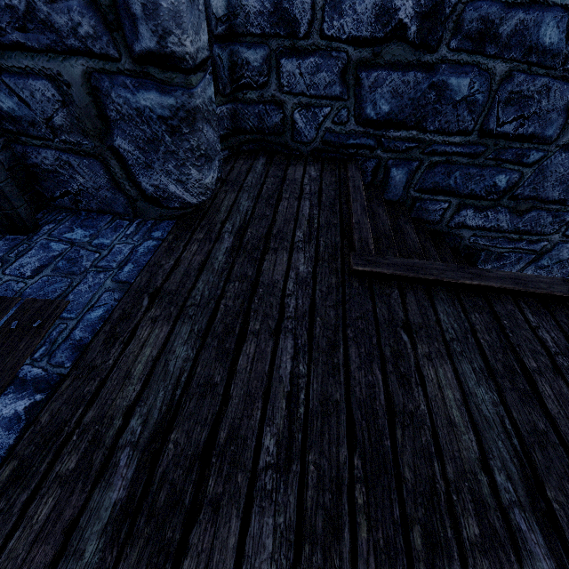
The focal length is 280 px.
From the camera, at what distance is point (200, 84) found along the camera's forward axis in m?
1.75

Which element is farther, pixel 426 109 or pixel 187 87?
pixel 426 109

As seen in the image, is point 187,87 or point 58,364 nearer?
point 58,364

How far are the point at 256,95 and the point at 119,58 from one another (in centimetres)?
171

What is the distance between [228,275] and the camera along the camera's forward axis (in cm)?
189

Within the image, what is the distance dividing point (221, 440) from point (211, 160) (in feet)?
6.05

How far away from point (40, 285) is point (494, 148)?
423 centimetres

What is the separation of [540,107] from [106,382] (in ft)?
13.9

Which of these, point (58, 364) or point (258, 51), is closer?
point (58, 364)

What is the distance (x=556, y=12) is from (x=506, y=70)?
0.43m

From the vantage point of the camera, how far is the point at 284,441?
1.18 meters

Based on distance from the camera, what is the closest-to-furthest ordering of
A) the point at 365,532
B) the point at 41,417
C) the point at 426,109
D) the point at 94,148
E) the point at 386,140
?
the point at 365,532 → the point at 41,417 → the point at 94,148 → the point at 426,109 → the point at 386,140

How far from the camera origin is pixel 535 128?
289cm

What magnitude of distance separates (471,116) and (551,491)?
3.19 metres

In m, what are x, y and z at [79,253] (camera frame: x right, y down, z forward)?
(-1.40, -0.21, 1.94)

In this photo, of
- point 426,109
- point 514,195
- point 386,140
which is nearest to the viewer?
point 426,109

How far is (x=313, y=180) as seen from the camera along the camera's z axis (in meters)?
2.89

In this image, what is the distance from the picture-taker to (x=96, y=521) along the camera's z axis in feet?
3.18

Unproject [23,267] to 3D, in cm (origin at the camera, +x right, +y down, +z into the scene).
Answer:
(-167, -11, 182)

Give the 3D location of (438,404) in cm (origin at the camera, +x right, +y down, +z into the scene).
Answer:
(72, 56, 134)

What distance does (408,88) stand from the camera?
9.14ft

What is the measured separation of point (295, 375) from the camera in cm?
139

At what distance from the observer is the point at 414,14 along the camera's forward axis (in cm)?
243
